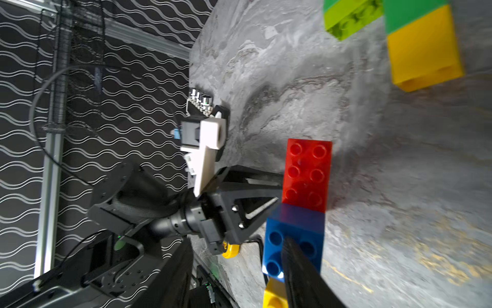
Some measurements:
**Question:** If a tool must reach the blue brick at (298, 222) from the side facing the yellow brick at (422, 45), is that right or left, from the camera's view?
**Answer:** right

**Question:** Which way would a fan aimed from the yellow brick at (422, 45) at the blue brick at (298, 222) push the air, left or right as seen by the camera?
**Answer:** left

**Question:** Sliding a ruler held flat across the picture from its bottom edge upward, which of the blue brick at (298, 222) or the yellow brick at (422, 45) does the ruler reach first?
**Answer:** the blue brick

